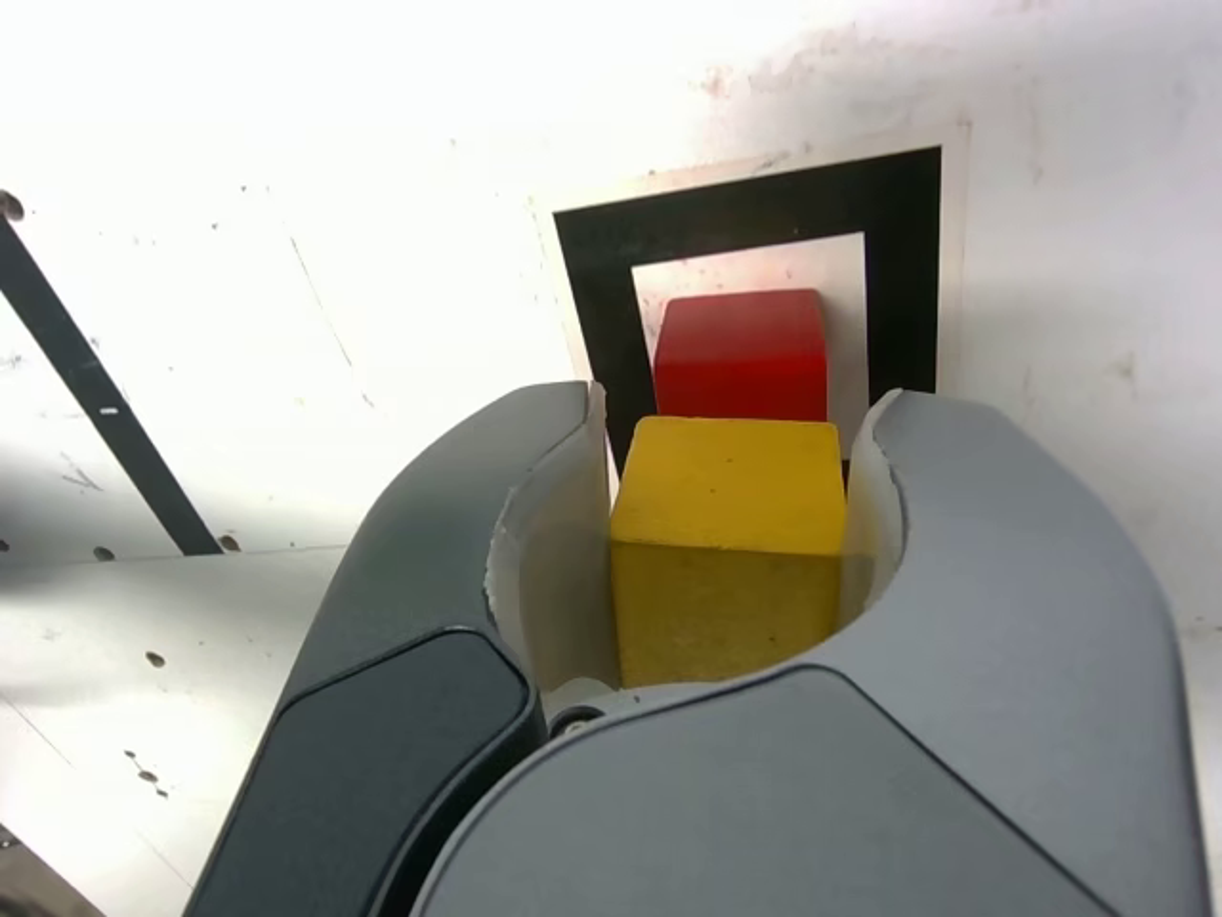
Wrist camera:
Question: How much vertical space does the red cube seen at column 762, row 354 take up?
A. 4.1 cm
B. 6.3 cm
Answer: A

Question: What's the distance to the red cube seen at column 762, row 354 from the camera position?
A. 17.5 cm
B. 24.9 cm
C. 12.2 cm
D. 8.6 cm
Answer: A

